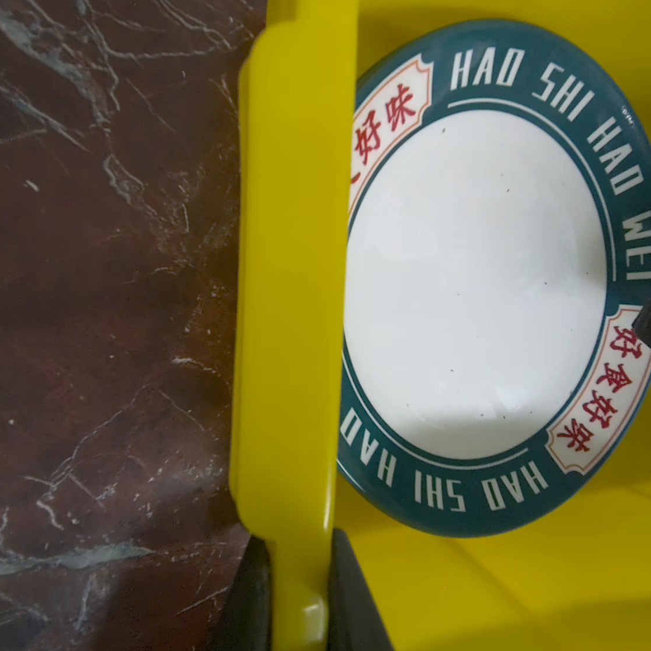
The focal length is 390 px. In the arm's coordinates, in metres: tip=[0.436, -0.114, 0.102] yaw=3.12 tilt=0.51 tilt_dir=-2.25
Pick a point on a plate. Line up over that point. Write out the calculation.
Plate: pixel (507, 261)
Going straight down, the gripper lands at: (294, 550)
Error right in the image ~ 0.126 m
Error up in the image ~ 0.071 m
Image right, in the arm's axes = (cos(yaw), sin(yaw)) = (cos(3.12), sin(3.12)) = (-1.000, 0.022)
Image up, in the arm's axes = (-sin(yaw), cos(yaw)) = (-0.022, -1.000)
Move = error right * image right + error up * image up = 0.126 * (-1.000, 0.022) + 0.071 * (-0.022, -1.000) = (-0.128, -0.068) m
New position = tip + move = (0.436, -0.114) + (-0.128, -0.068) = (0.308, -0.182) m
Distance to move = sqrt((-0.128)**2 + (-0.068)**2) = 0.145 m
Lined up before the move (within 0.02 m)? 0.145 >= 0.02, so no
